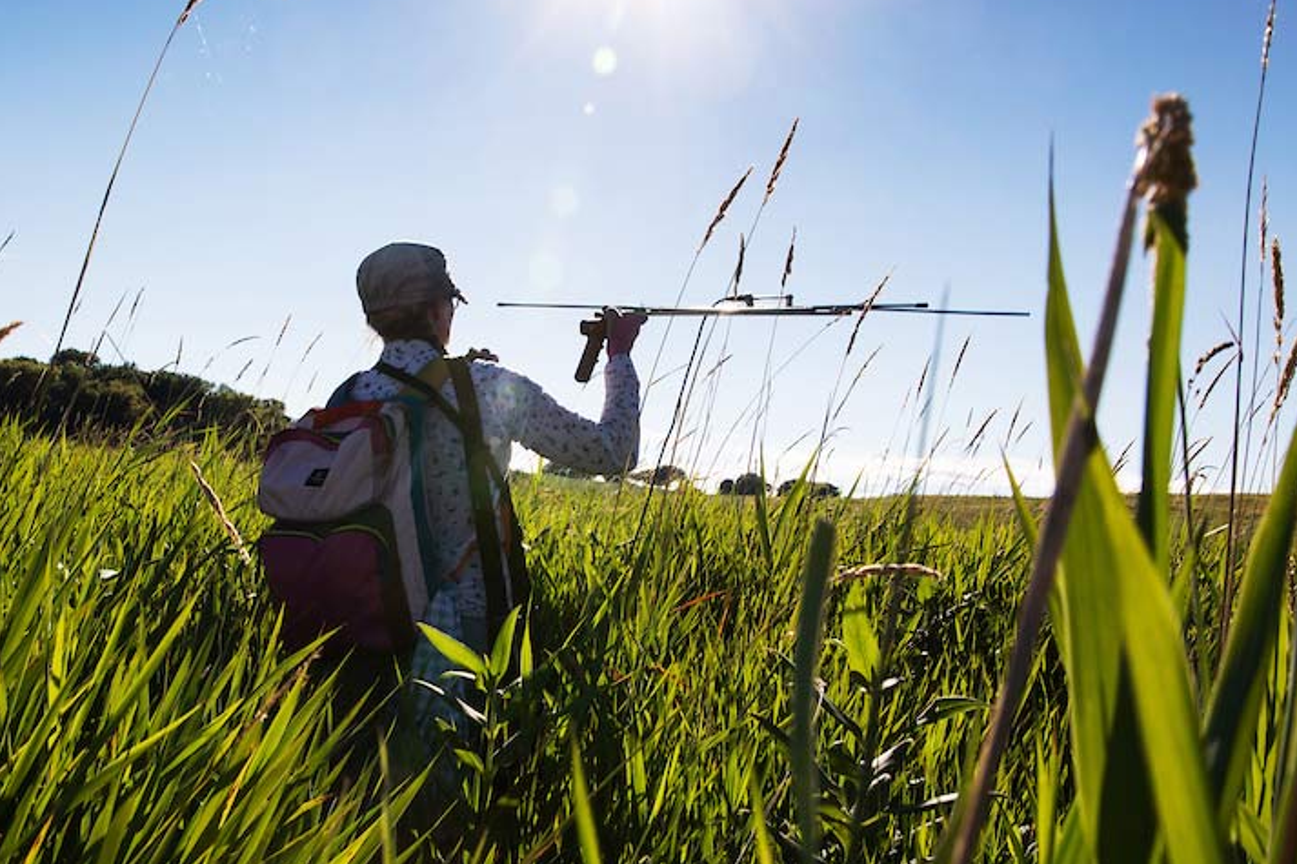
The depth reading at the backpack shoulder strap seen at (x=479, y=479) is 9ft.
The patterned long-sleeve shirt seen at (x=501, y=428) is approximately 2ft in width.
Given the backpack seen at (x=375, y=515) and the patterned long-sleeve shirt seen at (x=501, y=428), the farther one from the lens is the patterned long-sleeve shirt.
